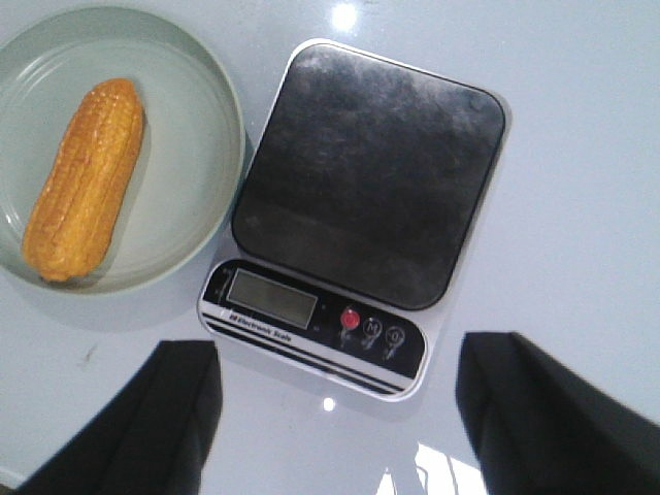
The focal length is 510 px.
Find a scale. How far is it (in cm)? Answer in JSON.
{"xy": [361, 195], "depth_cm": 30.6}
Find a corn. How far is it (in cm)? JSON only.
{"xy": [69, 227], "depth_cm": 31.2}
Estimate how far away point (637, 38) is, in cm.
34.5
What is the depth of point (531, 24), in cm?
35.1
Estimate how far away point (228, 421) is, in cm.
33.4
